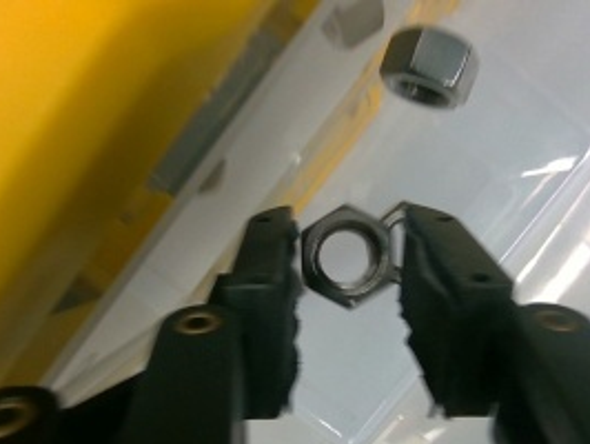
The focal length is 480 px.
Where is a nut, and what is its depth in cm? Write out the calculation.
Pixel: (429, 61)
Edges: (387, 52), (474, 81)
Span in pixels = sqrt((474 - 387)^2 + (81 - 52)^2) = 92 px
Physical span: about 2.2 cm
Depth = focal length * physical span / span in pixels = 480 * 2.2 / 92 = 11.5 cm
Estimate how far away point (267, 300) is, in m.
0.084
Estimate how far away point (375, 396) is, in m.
0.365
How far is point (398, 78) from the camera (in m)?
0.120
